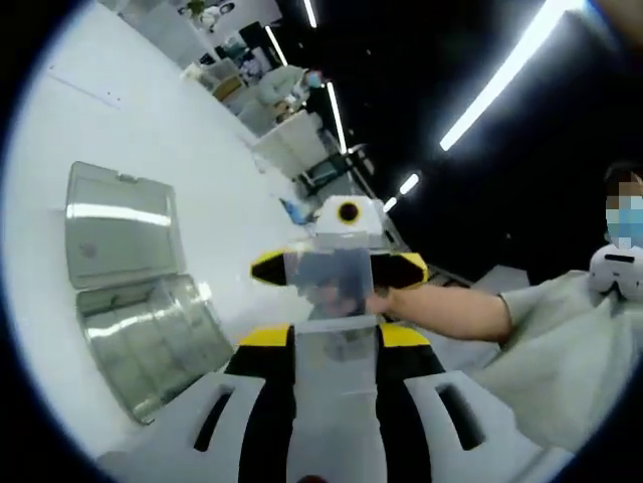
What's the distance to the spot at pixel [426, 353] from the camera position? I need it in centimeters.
7.1
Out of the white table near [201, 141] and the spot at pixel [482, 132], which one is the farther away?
spot at pixel [482, 132]
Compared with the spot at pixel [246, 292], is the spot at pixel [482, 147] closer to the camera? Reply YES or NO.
NO.
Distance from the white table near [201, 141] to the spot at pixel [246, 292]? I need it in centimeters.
49.1
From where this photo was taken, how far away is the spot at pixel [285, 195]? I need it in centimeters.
125.7
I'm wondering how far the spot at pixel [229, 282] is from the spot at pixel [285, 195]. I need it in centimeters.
95.4
